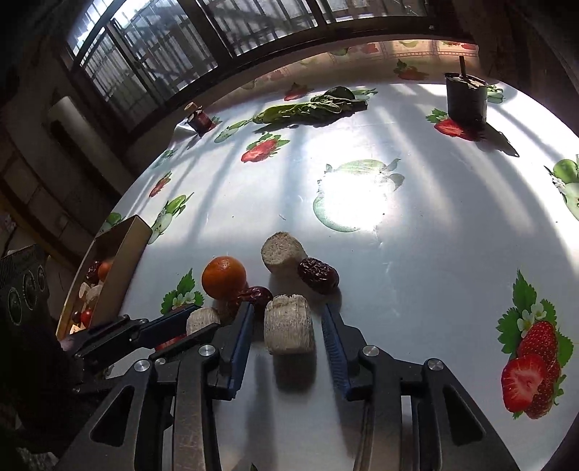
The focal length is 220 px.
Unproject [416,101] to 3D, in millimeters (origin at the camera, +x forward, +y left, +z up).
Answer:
(227, -190, 216)

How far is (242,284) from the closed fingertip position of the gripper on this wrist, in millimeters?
37

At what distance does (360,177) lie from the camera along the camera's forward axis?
17.6 cm

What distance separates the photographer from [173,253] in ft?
0.729

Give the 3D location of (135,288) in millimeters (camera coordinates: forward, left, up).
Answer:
(218, 179, -46)

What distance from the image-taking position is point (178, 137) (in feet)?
1.796

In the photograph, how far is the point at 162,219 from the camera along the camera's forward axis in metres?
0.288

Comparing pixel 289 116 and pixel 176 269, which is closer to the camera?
pixel 176 269

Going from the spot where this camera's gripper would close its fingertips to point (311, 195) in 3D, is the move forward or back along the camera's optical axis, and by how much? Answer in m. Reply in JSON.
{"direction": "forward", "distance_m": 0.056}

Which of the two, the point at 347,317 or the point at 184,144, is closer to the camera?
the point at 347,317

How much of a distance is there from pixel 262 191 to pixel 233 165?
103 mm

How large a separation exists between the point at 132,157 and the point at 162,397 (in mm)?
2081

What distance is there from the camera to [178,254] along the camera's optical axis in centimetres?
21.6

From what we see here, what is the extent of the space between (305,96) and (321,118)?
0.539ft

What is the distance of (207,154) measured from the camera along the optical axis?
14.52 inches

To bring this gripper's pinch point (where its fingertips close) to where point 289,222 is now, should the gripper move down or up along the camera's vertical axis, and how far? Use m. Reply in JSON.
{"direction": "up", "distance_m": 0.059}

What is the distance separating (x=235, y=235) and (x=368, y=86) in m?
0.372

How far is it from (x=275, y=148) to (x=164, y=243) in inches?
7.27

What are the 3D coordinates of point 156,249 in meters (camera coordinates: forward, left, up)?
(0.245, 0.161, 0.000)

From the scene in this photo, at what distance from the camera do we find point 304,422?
90mm

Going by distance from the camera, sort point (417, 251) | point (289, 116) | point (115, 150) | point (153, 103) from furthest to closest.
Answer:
point (115, 150) → point (153, 103) → point (289, 116) → point (417, 251)

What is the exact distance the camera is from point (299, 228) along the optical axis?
6.62 inches

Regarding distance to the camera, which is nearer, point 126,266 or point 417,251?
point 417,251

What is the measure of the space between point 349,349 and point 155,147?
1.842 m

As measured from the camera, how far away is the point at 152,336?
0.407 ft

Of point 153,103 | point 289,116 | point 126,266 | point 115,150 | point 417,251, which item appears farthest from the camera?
point 115,150

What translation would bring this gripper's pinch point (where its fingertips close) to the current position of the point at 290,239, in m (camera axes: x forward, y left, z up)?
(0.008, -0.001, 0.043)
